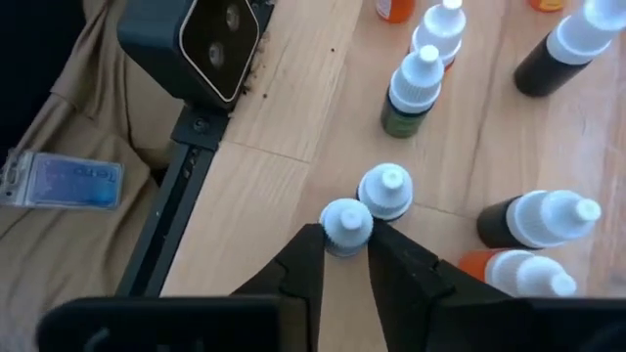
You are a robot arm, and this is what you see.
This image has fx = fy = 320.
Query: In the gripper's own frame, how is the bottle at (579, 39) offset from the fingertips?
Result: 8.2 cm to the right, 6.2 cm up and 2.4 cm forward
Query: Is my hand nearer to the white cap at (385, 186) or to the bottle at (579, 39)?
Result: white cap
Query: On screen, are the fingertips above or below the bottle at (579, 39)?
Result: below
